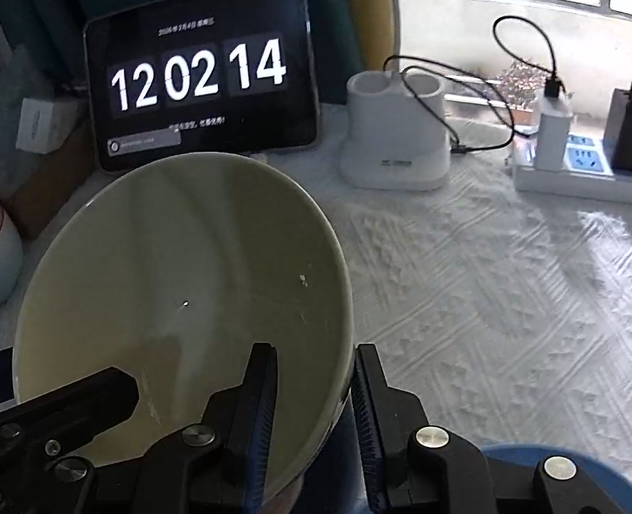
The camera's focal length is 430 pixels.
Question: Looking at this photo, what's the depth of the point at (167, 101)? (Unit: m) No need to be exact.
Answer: 0.39 m

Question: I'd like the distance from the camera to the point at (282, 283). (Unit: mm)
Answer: 154 mm

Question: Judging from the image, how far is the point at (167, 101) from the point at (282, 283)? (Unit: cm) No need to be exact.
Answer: 32 cm

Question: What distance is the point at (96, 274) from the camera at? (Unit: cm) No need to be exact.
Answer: 15 cm

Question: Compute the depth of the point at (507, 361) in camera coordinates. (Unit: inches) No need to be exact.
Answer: 10 in

